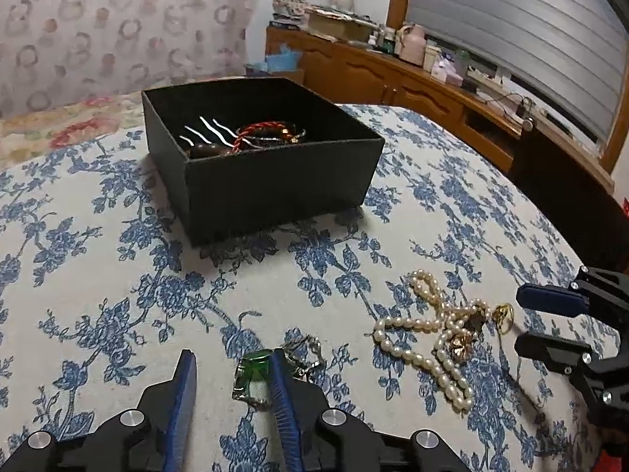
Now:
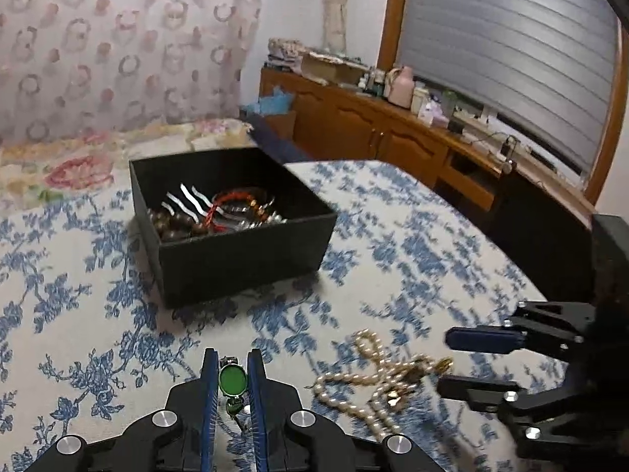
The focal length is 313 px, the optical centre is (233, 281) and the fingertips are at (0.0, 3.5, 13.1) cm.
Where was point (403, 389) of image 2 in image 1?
[466, 337]
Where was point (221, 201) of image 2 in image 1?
[247, 132]
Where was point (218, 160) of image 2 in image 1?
[242, 87]
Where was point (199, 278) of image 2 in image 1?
[232, 206]
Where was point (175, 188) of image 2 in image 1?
[194, 120]
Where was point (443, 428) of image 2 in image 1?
[506, 382]
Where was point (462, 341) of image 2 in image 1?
[531, 298]
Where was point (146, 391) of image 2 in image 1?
[172, 346]
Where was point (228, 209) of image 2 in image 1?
[256, 139]
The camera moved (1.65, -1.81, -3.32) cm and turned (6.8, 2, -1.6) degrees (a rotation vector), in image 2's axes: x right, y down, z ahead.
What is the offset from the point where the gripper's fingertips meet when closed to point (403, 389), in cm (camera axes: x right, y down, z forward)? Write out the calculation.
Match in image 1: (466, 337)
Lens distortion: too large to triangulate
Depth by eye ~ 17.1 cm
Right of the camera ~ 10.9 cm
Down from the camera ~ 6.9 cm
From the fingertips = (right, down, depth) - fingertips = (10.9, 6.9, 17.1) - (0.0, 3.5, 13.1) = (10.9, 3.4, 4.0) cm
If I closed now, would that point be between the fingertips? no
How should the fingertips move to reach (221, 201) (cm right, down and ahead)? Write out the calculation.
Match in image 1: (247, 132)
Lens distortion: too large to triangulate
Depth by eye ~ 26.0 cm
Right of the camera ~ -1.0 cm
Down from the camera ~ -6.8 cm
From the fingertips = (right, down, depth) - fingertips = (-1.0, -6.8, 26.0) - (0.0, 3.5, 13.1) = (-1.0, -10.3, 12.9) cm
If I closed now, would that point be between the fingertips? no
